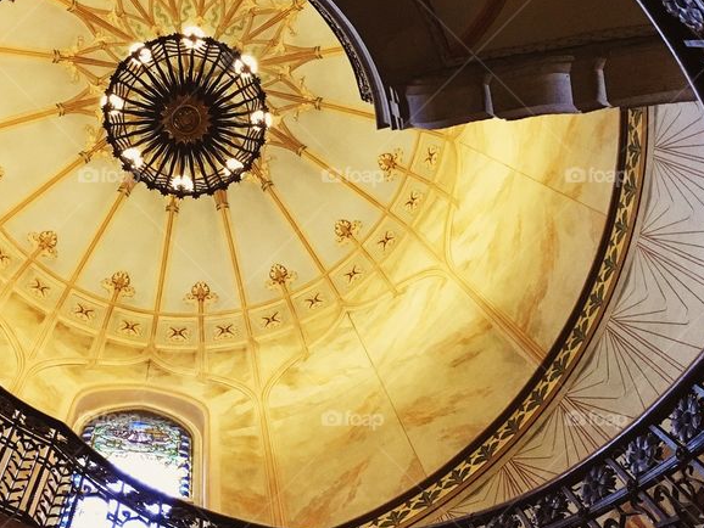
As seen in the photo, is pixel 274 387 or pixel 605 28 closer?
pixel 605 28

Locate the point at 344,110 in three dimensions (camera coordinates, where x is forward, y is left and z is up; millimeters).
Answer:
(15175, 153, 2892)

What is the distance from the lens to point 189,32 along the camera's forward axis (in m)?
13.2

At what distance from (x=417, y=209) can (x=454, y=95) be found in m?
7.66

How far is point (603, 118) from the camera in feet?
36.2

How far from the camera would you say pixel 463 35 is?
23.9 feet

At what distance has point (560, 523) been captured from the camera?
5569 mm

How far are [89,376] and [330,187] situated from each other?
18.2 ft

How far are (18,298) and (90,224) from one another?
2.01 m

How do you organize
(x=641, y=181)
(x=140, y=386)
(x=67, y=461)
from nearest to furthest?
1. (x=67, y=461)
2. (x=641, y=181)
3. (x=140, y=386)

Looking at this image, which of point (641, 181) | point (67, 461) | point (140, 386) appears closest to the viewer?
point (67, 461)

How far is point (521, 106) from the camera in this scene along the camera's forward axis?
6.98 m

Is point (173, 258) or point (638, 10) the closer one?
point (638, 10)

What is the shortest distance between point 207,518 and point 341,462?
5648mm

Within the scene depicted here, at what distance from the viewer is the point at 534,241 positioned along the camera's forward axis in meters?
12.2

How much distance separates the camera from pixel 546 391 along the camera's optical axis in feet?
36.3

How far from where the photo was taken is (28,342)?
43.8 feet

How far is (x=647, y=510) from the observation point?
4942 millimetres

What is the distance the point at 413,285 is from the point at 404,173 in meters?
2.16

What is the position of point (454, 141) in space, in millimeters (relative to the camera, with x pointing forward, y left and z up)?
(14345, -1812, 2163)

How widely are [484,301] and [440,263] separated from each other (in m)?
1.34

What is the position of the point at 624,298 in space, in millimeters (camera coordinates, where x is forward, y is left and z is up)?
(10552, -3498, -444)

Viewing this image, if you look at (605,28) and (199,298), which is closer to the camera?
(605,28)
